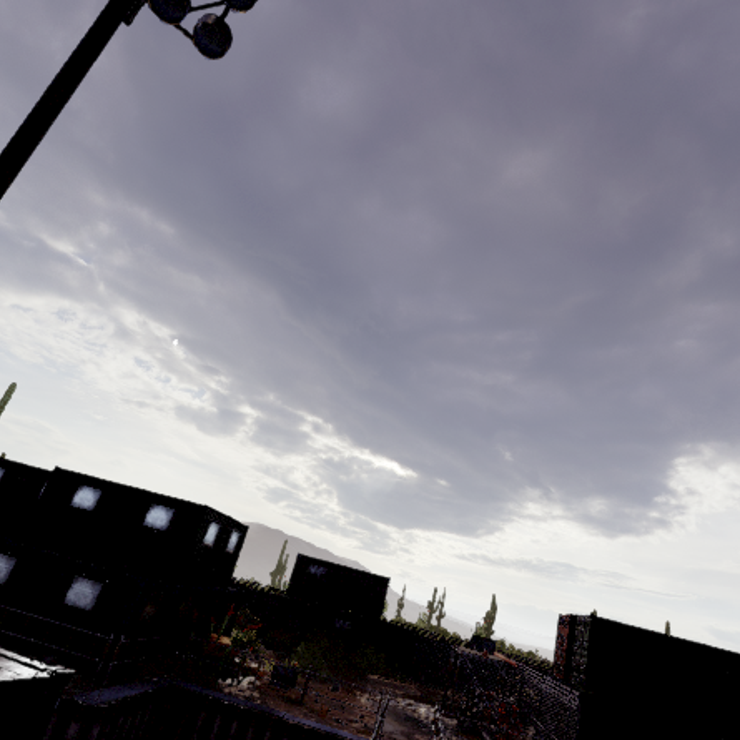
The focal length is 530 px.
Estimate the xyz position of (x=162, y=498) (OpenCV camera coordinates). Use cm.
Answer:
(-729, 460, 1917)

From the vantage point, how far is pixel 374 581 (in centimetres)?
3342

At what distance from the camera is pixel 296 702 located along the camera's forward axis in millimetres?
17530

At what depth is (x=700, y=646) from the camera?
19.1 m

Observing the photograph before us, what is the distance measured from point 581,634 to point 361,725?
987 cm

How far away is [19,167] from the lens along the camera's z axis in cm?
672

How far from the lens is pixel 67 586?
15.7 m

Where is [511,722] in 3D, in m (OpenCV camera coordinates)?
(5.62, 13.85, 20.37)

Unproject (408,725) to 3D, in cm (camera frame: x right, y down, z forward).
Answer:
(143, 1259, 1850)

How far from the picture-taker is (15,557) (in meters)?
16.2

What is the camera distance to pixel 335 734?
15163mm

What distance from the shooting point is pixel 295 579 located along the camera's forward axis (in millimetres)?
33576

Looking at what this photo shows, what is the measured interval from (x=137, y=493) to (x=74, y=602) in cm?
440

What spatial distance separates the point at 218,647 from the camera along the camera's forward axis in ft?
58.1
